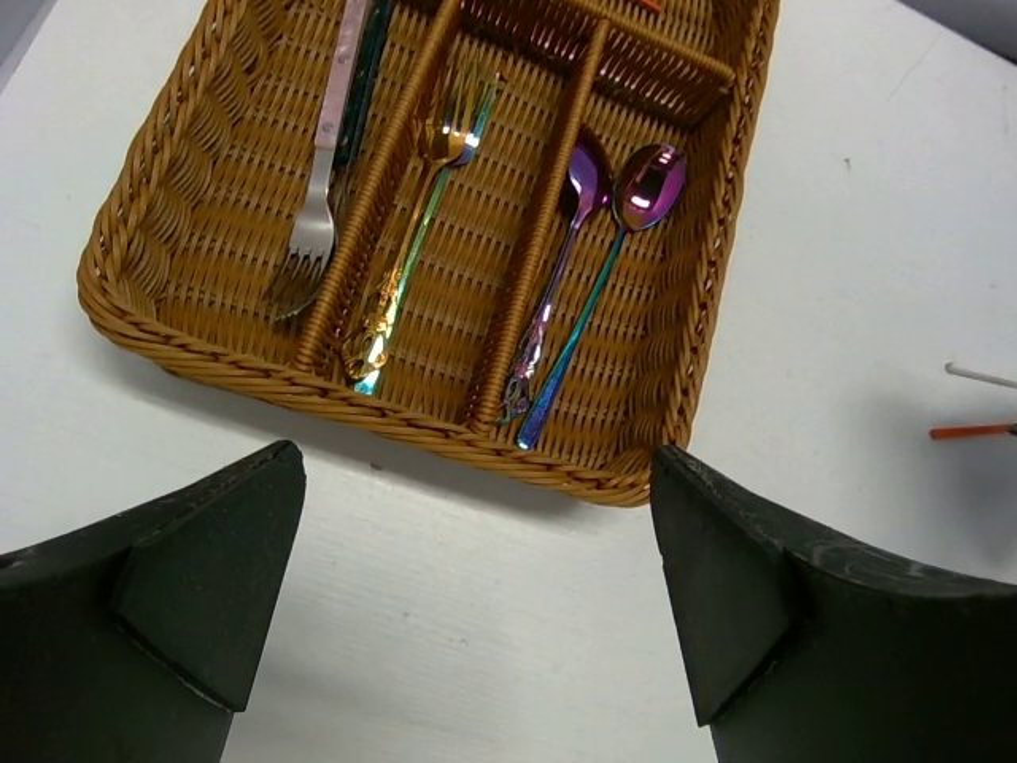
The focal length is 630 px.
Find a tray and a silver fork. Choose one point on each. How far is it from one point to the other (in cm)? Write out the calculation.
Tray: at (185, 250), depth ≈ 32.6 cm
Silver fork: at (294, 286), depth ≈ 33.4 cm
Offset across the image ≈ 5.9 cm
Depth offset = 33.4 − 32.6 = 0.8 cm
Total distance = √(offset across the image² + depth offset²) = √(5.9² + 0.8²) = 6.0 cm
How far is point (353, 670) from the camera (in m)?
0.315
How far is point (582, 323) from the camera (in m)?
0.366
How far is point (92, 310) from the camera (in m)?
0.261
